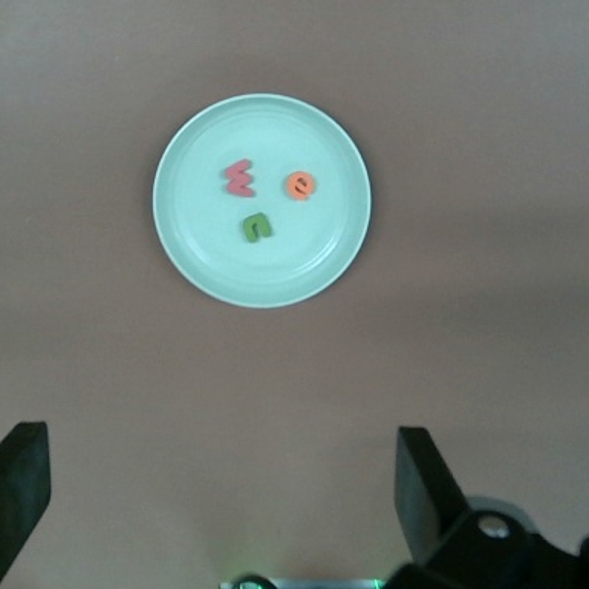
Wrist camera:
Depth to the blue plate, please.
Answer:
approximately 22 inches
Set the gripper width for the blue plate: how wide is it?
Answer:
approximately 8 inches
